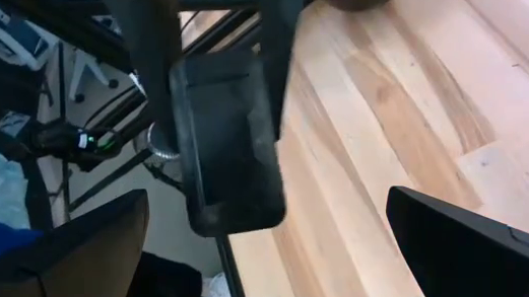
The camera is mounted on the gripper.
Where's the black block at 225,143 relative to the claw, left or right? left
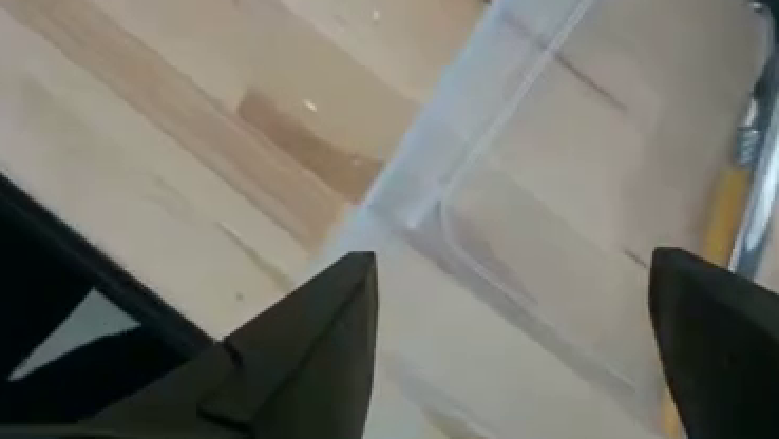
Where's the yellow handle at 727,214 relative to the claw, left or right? right
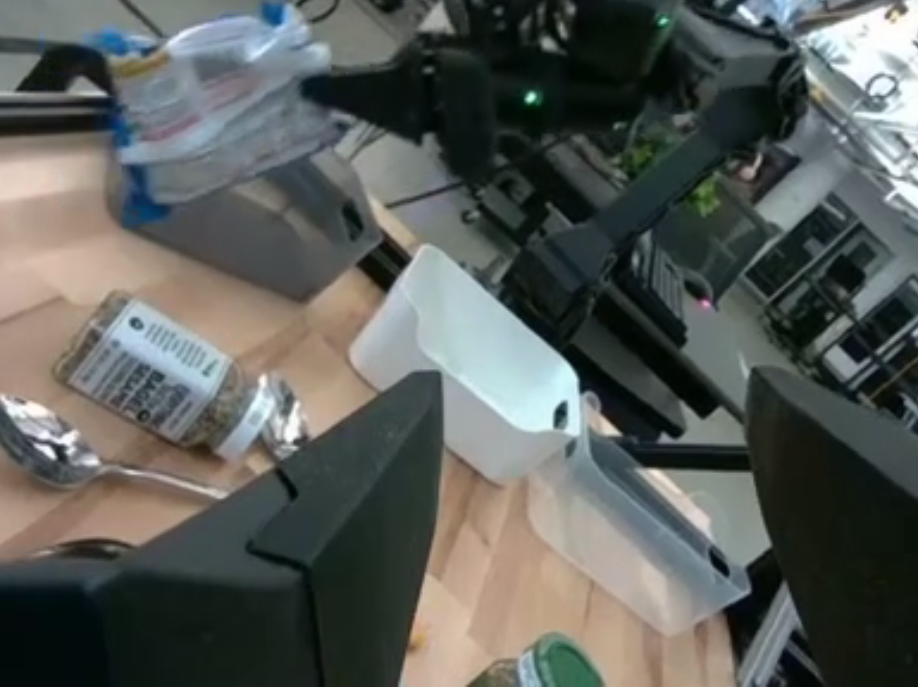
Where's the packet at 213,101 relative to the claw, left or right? left
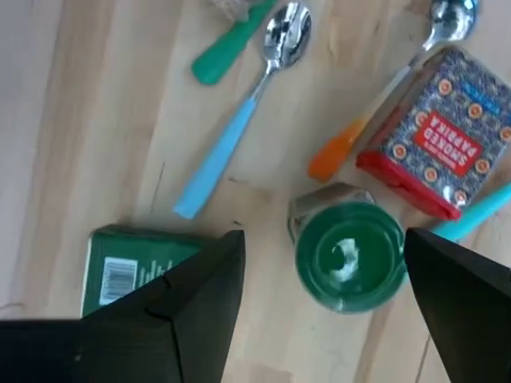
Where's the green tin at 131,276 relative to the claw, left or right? left
